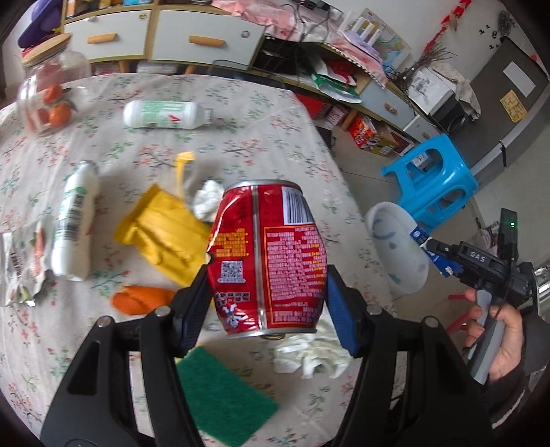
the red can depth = 9.9 cm
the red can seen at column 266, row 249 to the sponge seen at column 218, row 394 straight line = 12.0 cm
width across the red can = 5.6 cm
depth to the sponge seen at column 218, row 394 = 10.9 cm
